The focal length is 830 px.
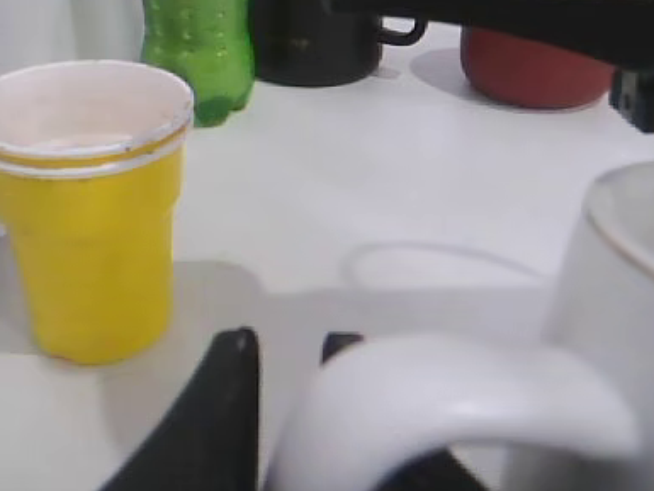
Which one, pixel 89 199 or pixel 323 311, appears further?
pixel 323 311

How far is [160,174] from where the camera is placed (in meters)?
0.246

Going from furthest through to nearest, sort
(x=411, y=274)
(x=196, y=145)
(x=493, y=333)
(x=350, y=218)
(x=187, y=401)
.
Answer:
(x=196, y=145) > (x=350, y=218) > (x=411, y=274) > (x=493, y=333) > (x=187, y=401)

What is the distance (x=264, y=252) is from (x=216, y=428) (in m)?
0.246

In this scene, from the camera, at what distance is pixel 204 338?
28.9 centimetres

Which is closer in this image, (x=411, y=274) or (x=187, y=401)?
(x=187, y=401)

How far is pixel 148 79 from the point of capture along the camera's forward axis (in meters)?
0.277

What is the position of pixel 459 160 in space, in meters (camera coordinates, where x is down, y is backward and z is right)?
(-0.042, -0.410, 0.064)

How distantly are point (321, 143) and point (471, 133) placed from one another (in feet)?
0.259

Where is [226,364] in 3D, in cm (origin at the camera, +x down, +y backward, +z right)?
(1.5, -10.5, -1.2)

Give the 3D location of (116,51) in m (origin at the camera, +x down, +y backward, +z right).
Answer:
(-0.119, -0.498, -0.129)

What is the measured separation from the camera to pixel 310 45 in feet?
1.525

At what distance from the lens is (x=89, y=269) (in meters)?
0.253

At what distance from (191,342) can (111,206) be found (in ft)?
0.219

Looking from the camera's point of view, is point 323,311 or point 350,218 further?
point 350,218

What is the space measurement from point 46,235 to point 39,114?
0.056 m

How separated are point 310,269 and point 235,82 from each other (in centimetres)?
14.6

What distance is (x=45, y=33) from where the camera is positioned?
45.8 cm

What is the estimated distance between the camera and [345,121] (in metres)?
0.443

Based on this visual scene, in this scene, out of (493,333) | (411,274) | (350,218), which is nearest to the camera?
(493,333)

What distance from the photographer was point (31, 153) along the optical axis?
22.6cm

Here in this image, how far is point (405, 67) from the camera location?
20.23 inches
